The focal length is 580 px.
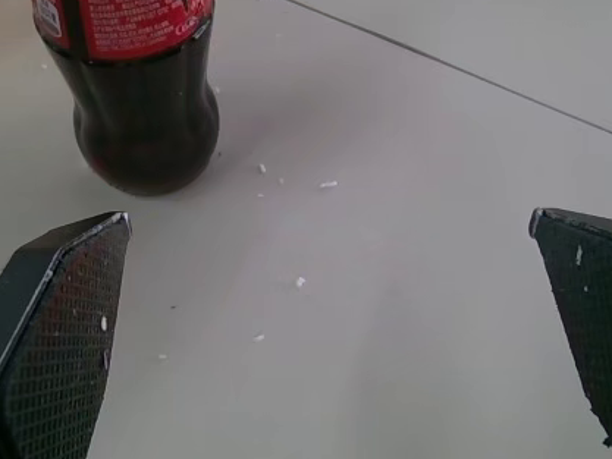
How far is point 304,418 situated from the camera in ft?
0.65

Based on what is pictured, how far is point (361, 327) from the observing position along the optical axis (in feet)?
0.71

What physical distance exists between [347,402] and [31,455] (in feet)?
0.49

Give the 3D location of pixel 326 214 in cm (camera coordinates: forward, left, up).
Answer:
(24.1, -0.8, 0.6)

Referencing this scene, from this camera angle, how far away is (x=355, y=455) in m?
0.19

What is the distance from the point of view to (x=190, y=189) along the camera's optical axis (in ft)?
0.78

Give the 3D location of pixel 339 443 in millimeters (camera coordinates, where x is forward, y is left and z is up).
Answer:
(194, -11, -70)

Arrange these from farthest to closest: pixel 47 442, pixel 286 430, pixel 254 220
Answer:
pixel 254 220 → pixel 286 430 → pixel 47 442

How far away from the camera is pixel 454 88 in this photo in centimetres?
29.2

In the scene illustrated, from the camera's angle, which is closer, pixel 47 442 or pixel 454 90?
pixel 47 442

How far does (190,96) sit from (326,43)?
120mm

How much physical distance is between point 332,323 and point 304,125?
0.314 feet

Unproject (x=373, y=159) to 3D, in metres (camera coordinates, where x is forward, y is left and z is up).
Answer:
(0.259, -0.030, 0.031)

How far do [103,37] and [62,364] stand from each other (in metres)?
0.12

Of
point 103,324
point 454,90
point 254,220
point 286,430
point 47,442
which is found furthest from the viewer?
point 454,90

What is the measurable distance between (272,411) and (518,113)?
0.19 meters

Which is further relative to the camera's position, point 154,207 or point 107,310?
point 154,207

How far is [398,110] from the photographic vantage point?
278 mm

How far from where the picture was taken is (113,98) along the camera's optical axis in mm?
177

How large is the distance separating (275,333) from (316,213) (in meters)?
0.06

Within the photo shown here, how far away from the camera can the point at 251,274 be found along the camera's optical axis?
22.1 cm

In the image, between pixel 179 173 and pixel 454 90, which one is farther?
pixel 454 90

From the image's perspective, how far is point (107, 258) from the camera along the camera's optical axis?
0.09 m
